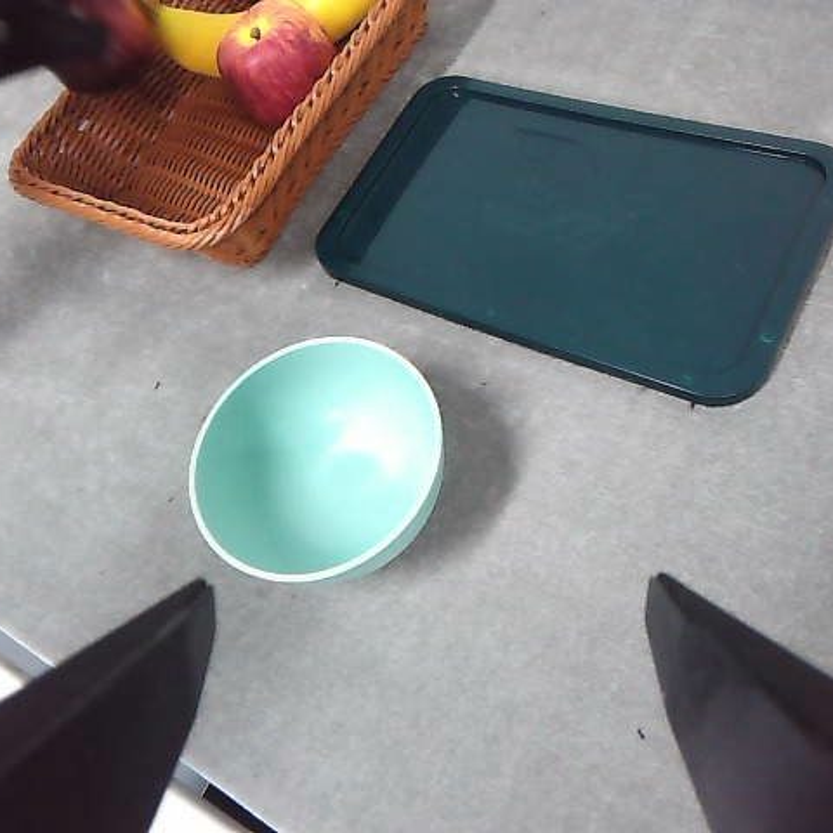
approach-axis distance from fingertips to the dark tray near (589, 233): 33 centimeters
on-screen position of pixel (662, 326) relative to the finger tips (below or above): above
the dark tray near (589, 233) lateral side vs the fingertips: right
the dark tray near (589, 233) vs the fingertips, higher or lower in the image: higher
